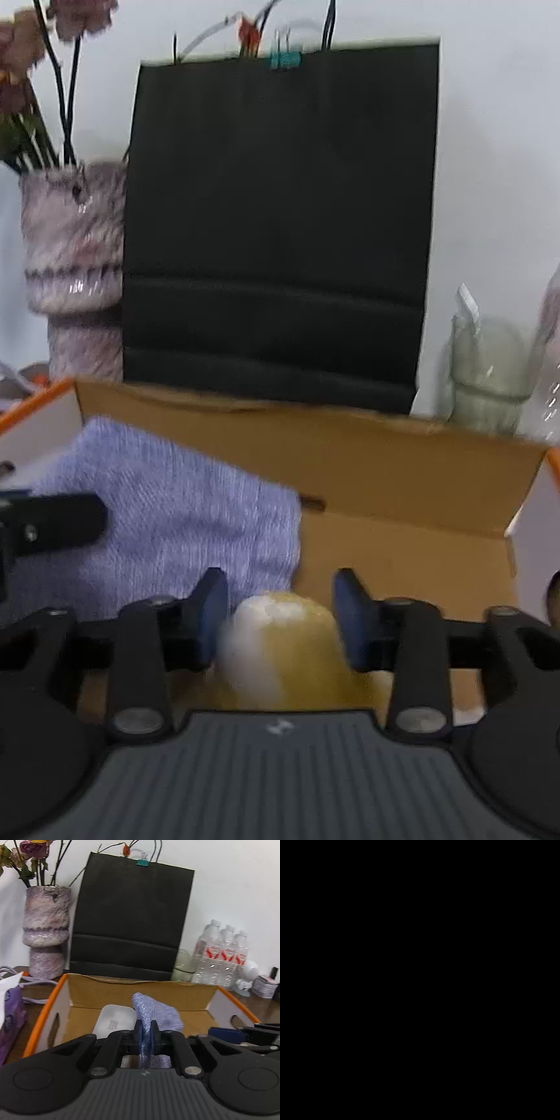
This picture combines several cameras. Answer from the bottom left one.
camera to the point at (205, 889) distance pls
The camera is 16.4 inches from the point at (205, 889).

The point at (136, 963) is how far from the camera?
I'd estimate 14.9 inches.

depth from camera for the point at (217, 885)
Roughly 16.2 inches from the viewpoint.

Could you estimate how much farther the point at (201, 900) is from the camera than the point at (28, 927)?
That's about 5.4 inches.

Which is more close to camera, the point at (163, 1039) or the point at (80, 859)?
The point at (163, 1039), by the look of it.

